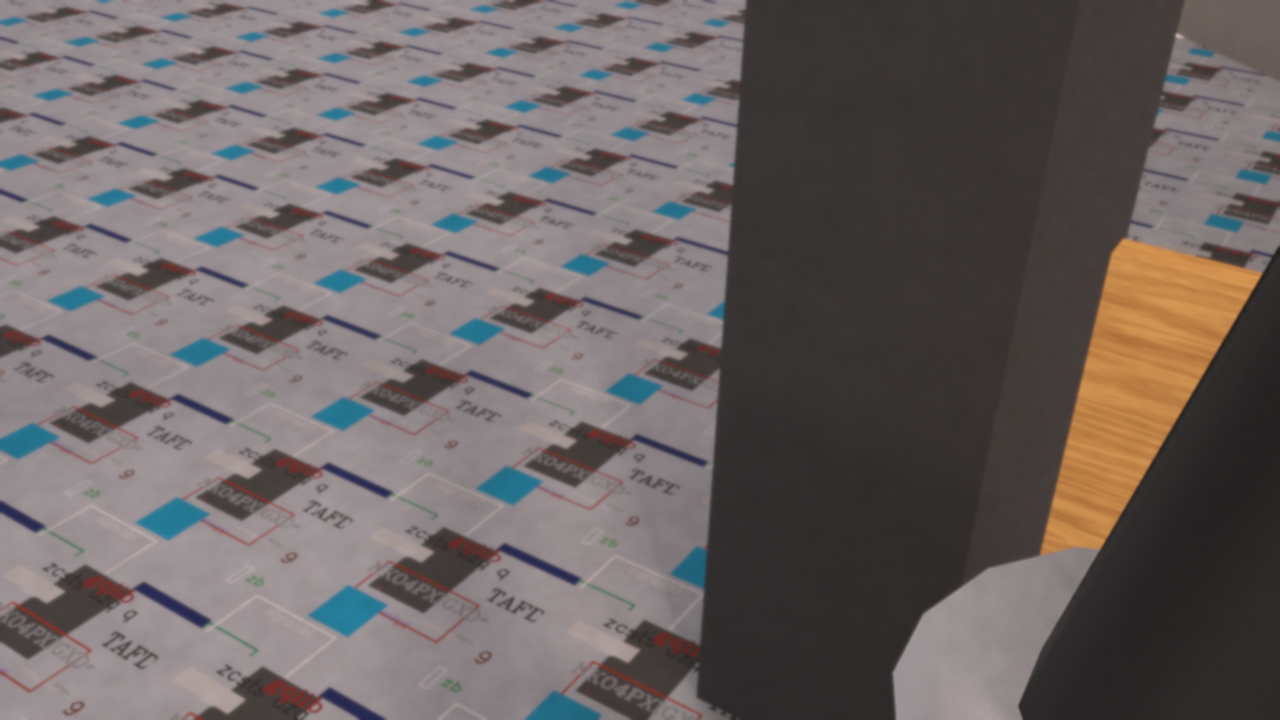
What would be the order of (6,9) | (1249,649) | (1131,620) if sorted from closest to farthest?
(1249,649)
(1131,620)
(6,9)

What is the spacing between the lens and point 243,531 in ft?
6.09

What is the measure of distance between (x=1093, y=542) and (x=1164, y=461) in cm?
43.5

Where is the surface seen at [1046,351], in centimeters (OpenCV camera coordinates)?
(41.4, -0.9, 130.6)

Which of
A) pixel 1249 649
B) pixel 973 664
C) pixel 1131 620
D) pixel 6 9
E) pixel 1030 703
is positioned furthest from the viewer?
pixel 6 9

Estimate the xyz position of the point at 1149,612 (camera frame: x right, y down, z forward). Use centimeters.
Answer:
(9.5, 4.7, 23.9)

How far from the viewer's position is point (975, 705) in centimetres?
29.0

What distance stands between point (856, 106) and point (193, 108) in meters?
2.67

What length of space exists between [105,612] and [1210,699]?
1.70 m

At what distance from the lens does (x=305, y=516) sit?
1892 millimetres

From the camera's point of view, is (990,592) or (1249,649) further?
(990,592)

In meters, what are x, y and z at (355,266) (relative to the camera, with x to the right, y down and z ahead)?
(-0.580, -0.191, 2.611)

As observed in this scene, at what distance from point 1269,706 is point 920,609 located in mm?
1148

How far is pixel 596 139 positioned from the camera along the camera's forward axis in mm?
3282

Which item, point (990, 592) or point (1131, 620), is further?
point (990, 592)

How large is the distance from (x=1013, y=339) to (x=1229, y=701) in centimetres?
96.5

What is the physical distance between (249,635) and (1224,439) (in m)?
1.61

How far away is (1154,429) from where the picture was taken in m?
0.61

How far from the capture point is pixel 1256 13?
12.941ft

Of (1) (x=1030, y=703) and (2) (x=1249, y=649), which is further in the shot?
(1) (x=1030, y=703)

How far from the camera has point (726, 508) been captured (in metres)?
1.43

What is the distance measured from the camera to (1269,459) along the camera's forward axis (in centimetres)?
21.6

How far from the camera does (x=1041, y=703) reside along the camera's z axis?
0.883 feet
